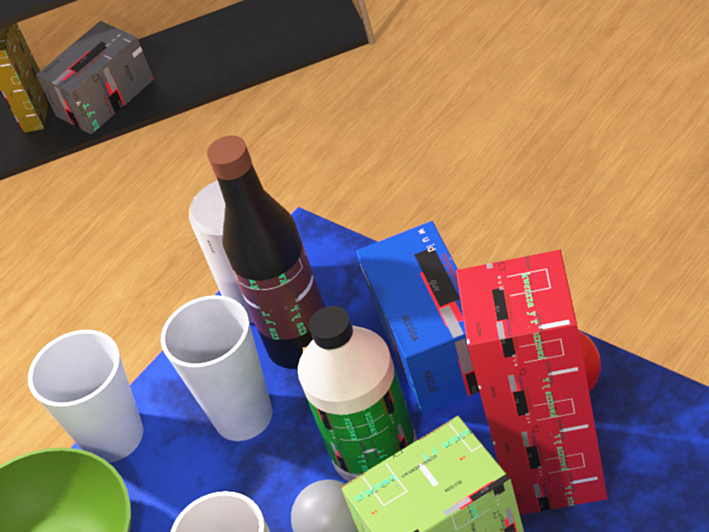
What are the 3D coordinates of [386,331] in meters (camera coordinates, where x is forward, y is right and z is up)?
(1.281, 0.027, -0.054)

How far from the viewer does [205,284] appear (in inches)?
87.78

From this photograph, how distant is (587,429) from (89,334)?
0.415 m

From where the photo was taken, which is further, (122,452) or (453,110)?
(453,110)

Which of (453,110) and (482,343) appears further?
(453,110)

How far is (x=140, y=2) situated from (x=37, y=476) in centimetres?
160.3

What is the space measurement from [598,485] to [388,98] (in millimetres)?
1345

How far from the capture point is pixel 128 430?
1261 millimetres

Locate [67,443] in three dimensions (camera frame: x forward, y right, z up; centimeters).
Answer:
(208.8, -38.7, -24.0)

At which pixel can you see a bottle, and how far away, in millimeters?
(265, 255), 1198 millimeters

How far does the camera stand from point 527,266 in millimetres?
1042

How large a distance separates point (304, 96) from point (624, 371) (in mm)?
1312

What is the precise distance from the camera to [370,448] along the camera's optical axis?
1.169 meters

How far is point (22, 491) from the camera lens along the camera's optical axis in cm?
124.9

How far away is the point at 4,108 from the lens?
2.580 meters

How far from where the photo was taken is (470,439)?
3.319 ft

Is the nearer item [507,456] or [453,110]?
[507,456]

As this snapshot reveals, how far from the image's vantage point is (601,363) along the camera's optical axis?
4.056 feet
